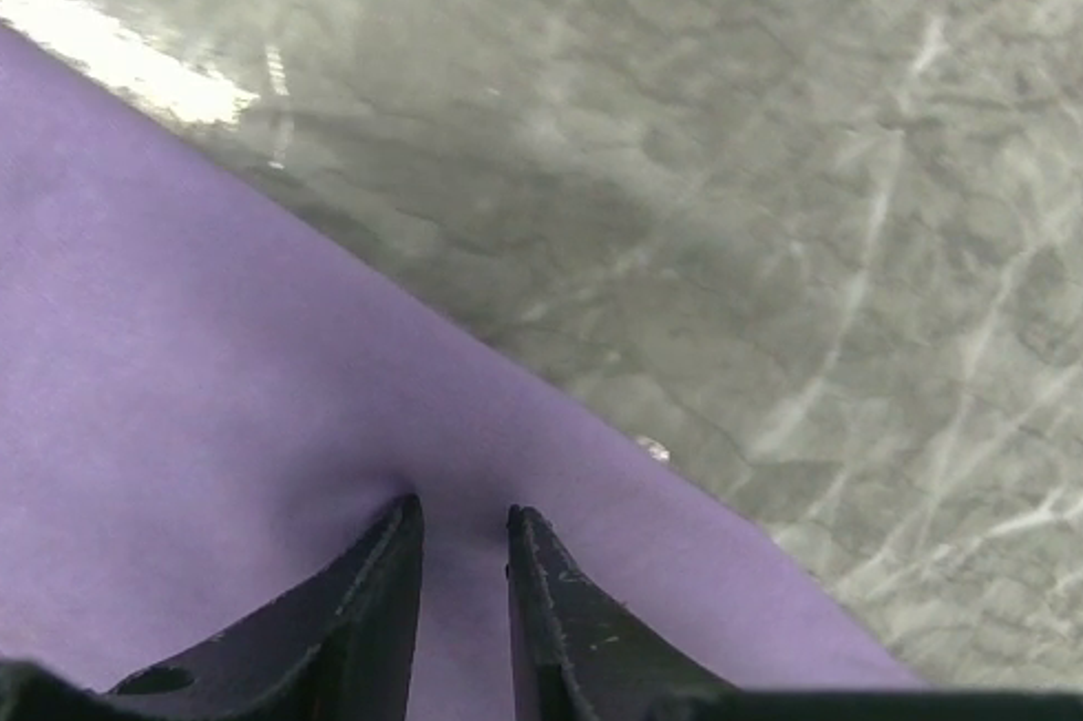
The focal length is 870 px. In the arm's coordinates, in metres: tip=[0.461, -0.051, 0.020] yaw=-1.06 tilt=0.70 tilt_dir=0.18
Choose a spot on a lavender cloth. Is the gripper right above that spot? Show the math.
Lavender cloth: pixel (102, 401)
Spot straight below the gripper: (448, 504)
Error right in the picture ~ -0.057 m
Error up in the picture ~ 0.021 m
Picture right, in the arm's axes = (cos(yaw), sin(yaw)) = (cos(-1.06), sin(-1.06)) = (0.489, -0.872)
Picture up, in the arm's axes = (-sin(yaw), cos(yaw)) = (0.872, 0.489)
Move = error right * picture right + error up * picture up = -0.057 * (0.489, -0.872) + 0.021 * (0.872, 0.489) = (-0.010, 0.060) m
Target = tip + move = (0.461, -0.051) + (-0.010, 0.060) = (0.451, 0.009) m
Distance to move = sqrt((-0.010)**2 + 0.060**2) = 0.061 m
Lined up (within 0.02 m)? 0.061 >= 0.02, so no
